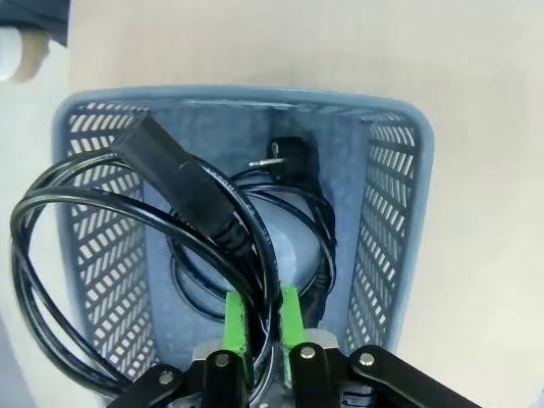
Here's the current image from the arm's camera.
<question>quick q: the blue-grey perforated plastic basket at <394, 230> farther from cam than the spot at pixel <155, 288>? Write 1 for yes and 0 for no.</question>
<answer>0</answer>
